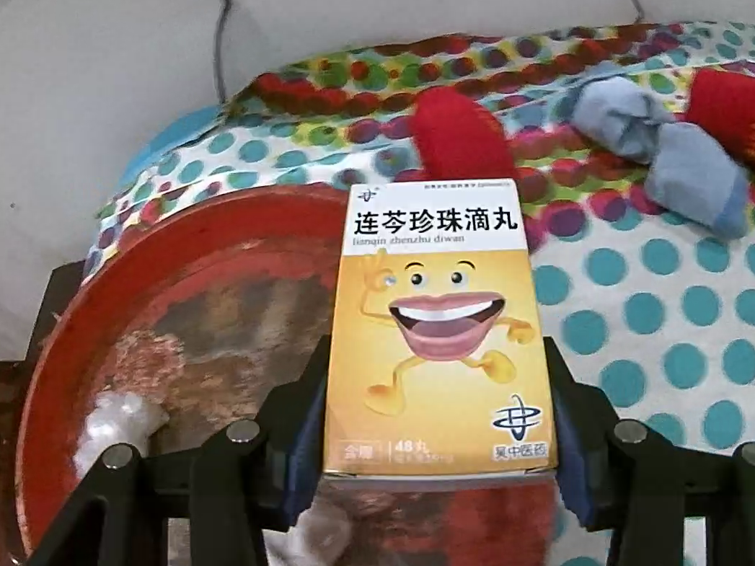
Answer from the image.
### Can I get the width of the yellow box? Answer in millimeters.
About 49 mm.

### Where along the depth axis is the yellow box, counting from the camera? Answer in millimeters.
About 93 mm.

